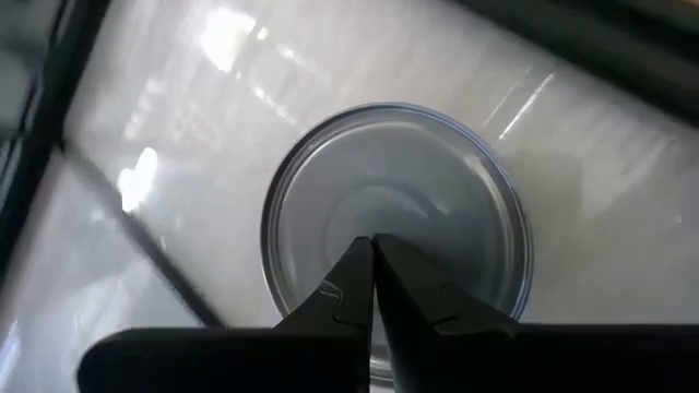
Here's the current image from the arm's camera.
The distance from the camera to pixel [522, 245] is 0.114m.
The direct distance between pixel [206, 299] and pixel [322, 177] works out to 0.098m.
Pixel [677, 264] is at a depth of 0.105m.
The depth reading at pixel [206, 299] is 0.178m.
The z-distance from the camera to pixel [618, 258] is 0.111m.
